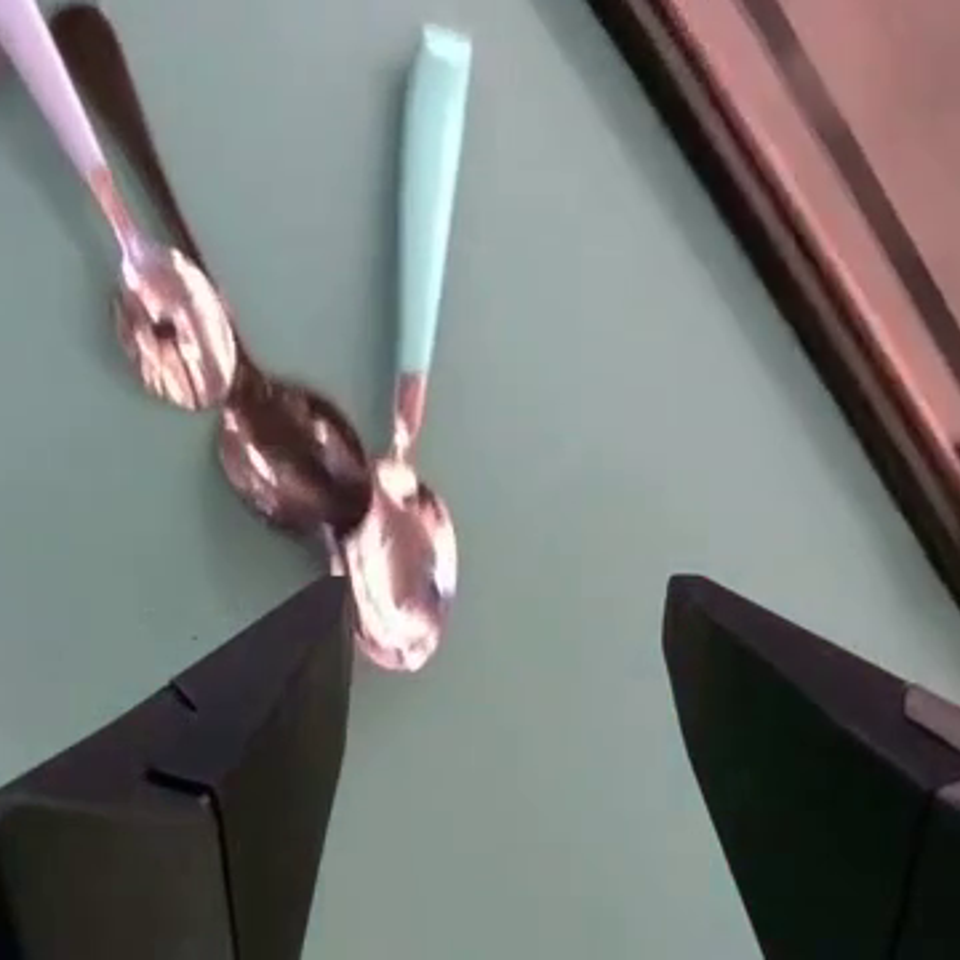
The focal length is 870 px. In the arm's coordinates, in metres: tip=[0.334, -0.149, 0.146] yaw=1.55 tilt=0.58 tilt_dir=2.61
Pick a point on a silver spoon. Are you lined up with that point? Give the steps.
Silver spoon: at (404, 545)
Going straight down, the gripper lands at: (325, 609)
Error right in the picture ≈ 0.021 m
Error up in the picture ≈ 0.018 m
Picture right, in the arm's axes = (cos(yaw), sin(yaw)) = (cos(1.55), sin(1.55)) = (0.021, 1.000)
Picture up, in the arm's axes = (-sin(yaw), cos(yaw)) = (-1.000, 0.021)
Move = error right × picture right + error up × picture up = 0.021 × (0.021, 1.000) + 0.018 × (-1.000, 0.021) = (-0.018, 0.021) m
New position = tip + move = (0.334, -0.149) + (-0.018, 0.021) = (0.316, -0.128) m
Length of the move = √((-0.018)² + 0.021²) = 0.028 m
Lined up (within 0.02 m)? 0.028 ≥ 0.02, so no
